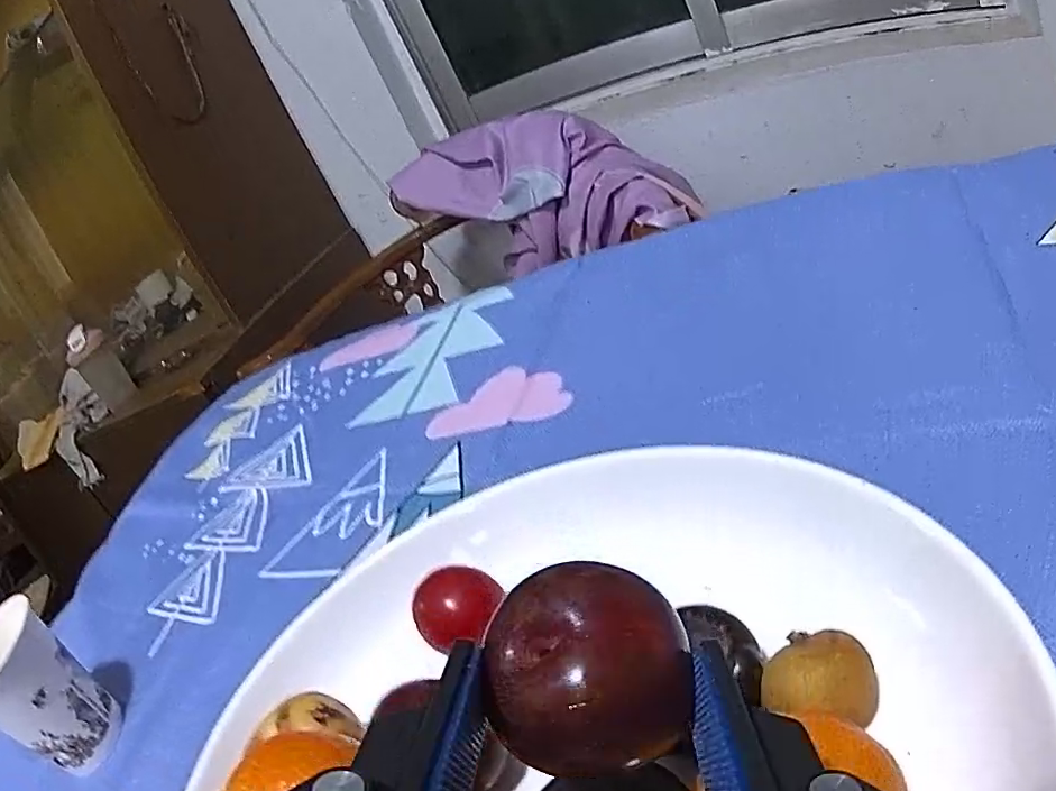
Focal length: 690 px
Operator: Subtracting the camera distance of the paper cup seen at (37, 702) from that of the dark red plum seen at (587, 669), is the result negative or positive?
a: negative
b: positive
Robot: a
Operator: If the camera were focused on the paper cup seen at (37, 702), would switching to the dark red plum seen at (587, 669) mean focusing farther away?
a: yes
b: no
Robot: b
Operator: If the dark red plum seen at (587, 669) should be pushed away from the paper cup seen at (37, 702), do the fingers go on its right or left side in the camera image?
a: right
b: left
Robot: b
